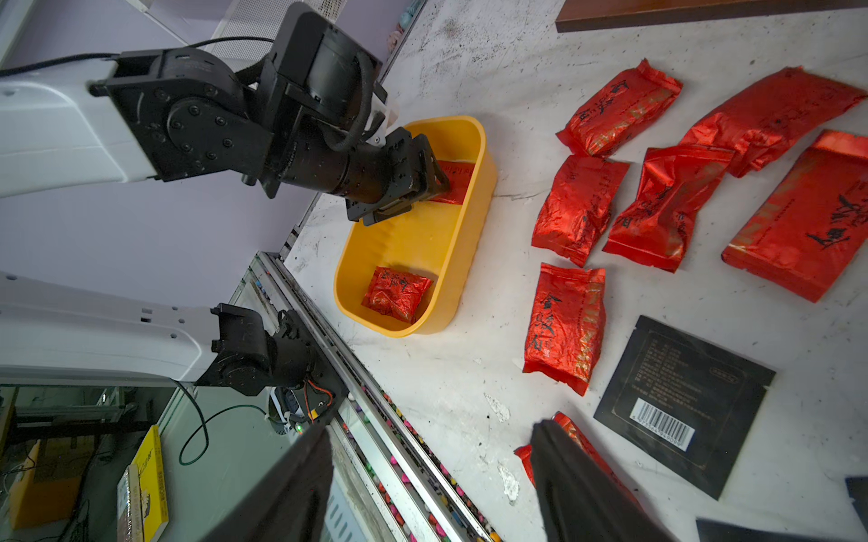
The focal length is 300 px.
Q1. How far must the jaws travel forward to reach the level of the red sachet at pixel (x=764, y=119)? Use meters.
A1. Around 0.180m forward.

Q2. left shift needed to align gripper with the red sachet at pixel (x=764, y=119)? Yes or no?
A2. No

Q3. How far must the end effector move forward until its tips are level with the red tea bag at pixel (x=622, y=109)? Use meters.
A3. Close to 0.256m.

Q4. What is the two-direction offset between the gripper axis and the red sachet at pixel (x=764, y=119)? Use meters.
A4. Move the gripper 0.242m right and 0.078m up.

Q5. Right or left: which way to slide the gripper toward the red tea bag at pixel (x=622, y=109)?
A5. Pretty sure it's right.

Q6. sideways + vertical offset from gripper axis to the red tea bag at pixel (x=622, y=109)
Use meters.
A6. The gripper should go 0.180m right and 0.082m up.

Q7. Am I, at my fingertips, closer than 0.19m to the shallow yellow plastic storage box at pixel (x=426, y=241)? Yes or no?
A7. No

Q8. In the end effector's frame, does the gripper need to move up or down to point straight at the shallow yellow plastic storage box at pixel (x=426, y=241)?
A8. It's down.

